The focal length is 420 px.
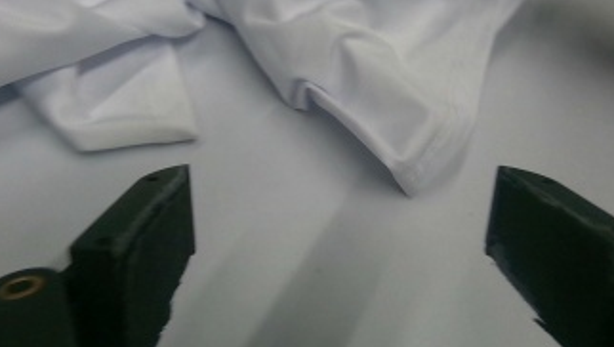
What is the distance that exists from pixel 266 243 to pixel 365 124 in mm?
60

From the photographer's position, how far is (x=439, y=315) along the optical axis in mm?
141

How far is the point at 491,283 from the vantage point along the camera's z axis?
0.507 ft

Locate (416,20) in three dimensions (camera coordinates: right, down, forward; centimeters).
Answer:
(5.3, -7.4, 19.7)

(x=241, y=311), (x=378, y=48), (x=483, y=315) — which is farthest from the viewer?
(x=378, y=48)

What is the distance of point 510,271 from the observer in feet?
0.292

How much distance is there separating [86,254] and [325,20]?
0.137 m

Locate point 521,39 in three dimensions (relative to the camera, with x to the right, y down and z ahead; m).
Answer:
(0.139, -0.087, 0.266)

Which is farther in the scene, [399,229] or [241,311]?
[399,229]

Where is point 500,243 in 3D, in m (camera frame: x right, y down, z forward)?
(0.043, 0.015, 0.091)

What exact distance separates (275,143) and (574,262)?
112 millimetres

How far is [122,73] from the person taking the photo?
0.497 ft

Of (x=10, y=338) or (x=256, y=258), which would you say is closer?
(x=10, y=338)

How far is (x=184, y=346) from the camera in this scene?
11.5 centimetres

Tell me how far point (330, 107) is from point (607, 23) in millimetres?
288

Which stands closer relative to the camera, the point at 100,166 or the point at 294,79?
the point at 100,166

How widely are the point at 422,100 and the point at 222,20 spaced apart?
99 mm

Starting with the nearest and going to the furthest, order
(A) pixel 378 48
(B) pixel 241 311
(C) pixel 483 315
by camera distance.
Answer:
1. (B) pixel 241 311
2. (C) pixel 483 315
3. (A) pixel 378 48

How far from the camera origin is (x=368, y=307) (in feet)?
0.445

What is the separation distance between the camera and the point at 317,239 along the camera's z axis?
0.474 ft

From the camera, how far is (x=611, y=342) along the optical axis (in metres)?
0.067

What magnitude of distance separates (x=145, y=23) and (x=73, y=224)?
78 mm

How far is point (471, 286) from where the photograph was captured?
0.152 meters
